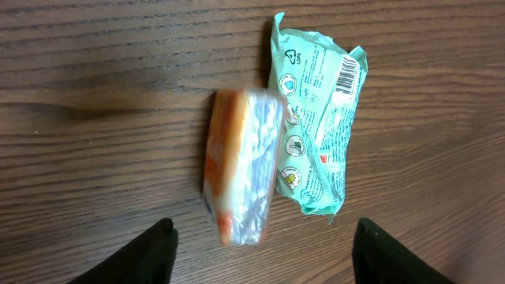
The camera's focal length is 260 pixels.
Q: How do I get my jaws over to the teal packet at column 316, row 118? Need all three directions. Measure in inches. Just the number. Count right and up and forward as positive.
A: (1.6, 0.5, 3.3)
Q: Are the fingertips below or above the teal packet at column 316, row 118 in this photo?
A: below
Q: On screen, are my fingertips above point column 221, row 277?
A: yes
